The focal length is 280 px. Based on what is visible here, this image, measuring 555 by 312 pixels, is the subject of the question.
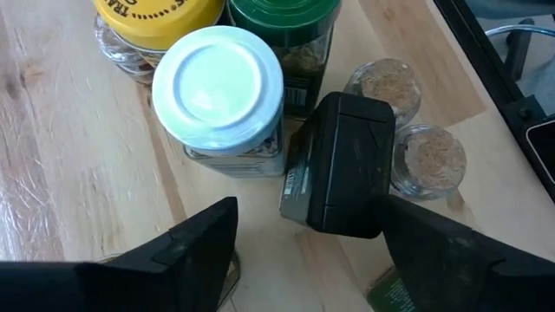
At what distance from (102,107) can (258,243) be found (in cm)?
15.3

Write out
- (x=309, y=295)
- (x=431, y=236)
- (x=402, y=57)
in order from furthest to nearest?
1. (x=402, y=57)
2. (x=309, y=295)
3. (x=431, y=236)

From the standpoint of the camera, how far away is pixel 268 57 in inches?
3.73

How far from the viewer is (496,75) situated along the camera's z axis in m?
0.201

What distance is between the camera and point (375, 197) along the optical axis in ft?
0.347

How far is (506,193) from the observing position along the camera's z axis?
0.189 meters

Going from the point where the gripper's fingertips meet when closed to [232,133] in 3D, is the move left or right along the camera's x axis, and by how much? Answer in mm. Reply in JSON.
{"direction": "left", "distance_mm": 25}

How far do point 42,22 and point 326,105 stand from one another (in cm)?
25.2

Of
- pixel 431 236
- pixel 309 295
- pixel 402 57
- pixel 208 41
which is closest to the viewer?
pixel 431 236

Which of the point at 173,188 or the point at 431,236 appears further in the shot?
the point at 173,188

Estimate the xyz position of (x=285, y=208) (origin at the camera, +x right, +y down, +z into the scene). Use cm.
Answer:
(0.4, 2.9, 16.1)

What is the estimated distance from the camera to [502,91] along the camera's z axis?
0.200 m

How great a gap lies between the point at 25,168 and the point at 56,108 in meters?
0.049

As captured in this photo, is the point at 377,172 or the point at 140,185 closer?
the point at 377,172

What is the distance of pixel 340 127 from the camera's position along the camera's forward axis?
0.108 metres

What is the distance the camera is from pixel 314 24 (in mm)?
100

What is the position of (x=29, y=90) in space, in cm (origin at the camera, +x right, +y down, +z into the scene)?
(-19.2, -5.2, 21.3)

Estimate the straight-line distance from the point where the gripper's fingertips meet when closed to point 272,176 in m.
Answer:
0.080

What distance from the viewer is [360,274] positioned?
184 mm

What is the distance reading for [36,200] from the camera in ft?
0.653

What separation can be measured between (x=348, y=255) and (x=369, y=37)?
0.160 m

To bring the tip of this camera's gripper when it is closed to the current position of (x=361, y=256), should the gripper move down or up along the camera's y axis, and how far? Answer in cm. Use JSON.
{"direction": "down", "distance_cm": 4.6}

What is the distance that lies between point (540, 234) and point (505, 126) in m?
0.076

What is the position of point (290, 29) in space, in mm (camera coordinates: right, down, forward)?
(4, -46, 99)

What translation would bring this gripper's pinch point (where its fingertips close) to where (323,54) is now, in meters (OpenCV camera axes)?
(0.010, -0.065, 0.015)

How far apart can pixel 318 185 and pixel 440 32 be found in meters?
0.183
